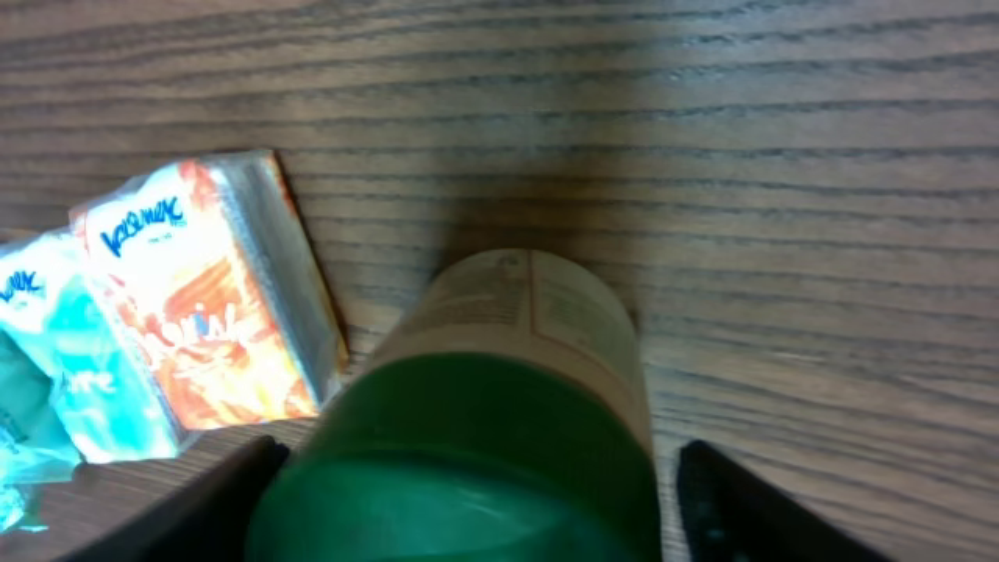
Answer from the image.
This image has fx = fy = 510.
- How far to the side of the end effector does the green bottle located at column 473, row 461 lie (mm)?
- Relative to the jaws, the side-to-side position of the green bottle located at column 473, row 461 is 2 millimeters left.
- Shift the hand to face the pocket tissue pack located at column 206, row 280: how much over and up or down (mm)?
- For the TCP to aim directly at the pocket tissue pack located at column 206, row 280, the required in-plane correction is 75 millimeters left and 16 millimeters up.
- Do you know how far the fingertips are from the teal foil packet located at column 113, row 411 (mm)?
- Distance from the claw tips to the teal foil packet located at column 113, row 411 is estimated at 129 millimeters.
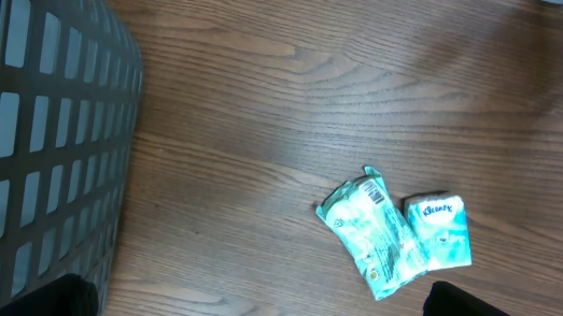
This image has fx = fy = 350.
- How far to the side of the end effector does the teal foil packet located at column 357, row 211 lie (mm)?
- Relative to the jaws, the side-to-side position of the teal foil packet located at column 357, row 211 is 102 millimeters right.
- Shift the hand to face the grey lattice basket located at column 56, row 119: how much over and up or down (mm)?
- For the TCP to aim directly at the grey lattice basket located at column 56, row 119, the required in-plane correction is 100 millimeters left and 20 millimeters up.
